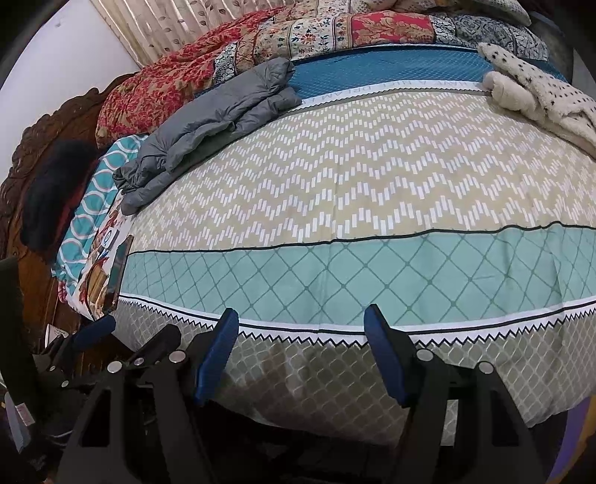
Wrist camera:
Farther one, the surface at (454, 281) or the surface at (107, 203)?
surface at (107, 203)
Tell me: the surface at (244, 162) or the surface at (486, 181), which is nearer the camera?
surface at (486, 181)
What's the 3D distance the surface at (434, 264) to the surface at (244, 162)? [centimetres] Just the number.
29.6
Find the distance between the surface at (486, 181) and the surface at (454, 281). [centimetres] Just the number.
12.1
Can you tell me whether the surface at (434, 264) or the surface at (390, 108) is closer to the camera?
surface at (434, 264)
